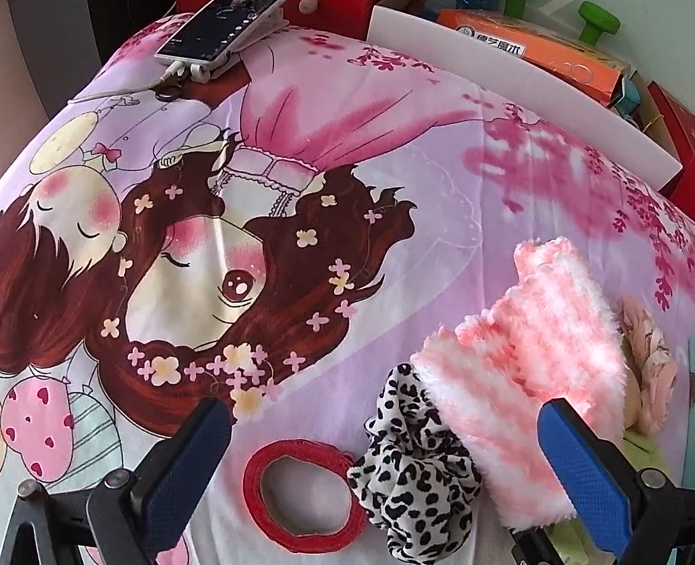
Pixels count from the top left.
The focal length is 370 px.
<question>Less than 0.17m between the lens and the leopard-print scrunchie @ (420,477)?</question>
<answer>Yes</answer>
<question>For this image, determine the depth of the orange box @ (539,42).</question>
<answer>30.7cm</answer>
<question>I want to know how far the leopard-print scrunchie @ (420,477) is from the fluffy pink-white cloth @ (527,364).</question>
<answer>8.8cm</answer>
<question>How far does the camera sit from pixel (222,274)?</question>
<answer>19.5cm</answer>
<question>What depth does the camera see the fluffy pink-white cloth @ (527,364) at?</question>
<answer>16.3cm</answer>
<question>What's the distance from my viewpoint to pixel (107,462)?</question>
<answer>14.2cm</answer>
